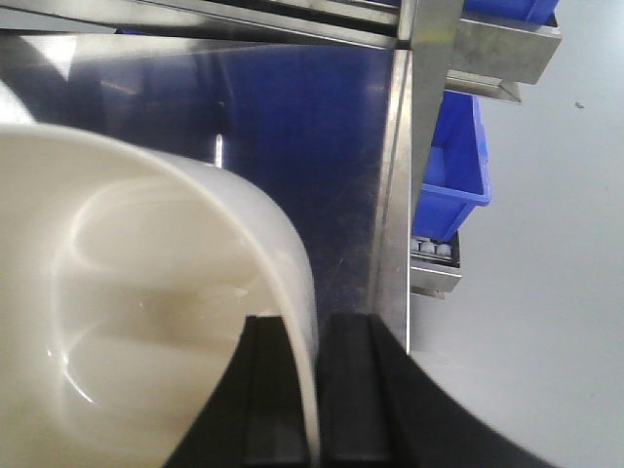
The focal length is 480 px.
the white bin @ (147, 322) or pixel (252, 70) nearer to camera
white bin @ (147, 322)

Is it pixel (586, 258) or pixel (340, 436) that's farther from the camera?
pixel (586, 258)

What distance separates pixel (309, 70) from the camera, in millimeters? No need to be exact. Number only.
531

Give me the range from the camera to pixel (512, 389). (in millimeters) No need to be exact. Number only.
1079

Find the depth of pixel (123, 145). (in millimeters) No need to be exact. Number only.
117

